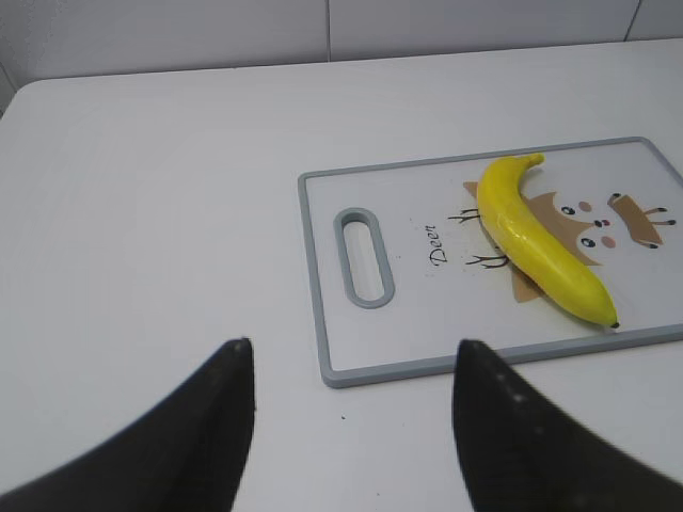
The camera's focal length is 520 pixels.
With the gripper as reference, the banana at pixel x=538, y=241 sits to the right.
In the pointing direction, the distance still to close between the jaws and the banana at pixel x=538, y=241 is 11.4in.
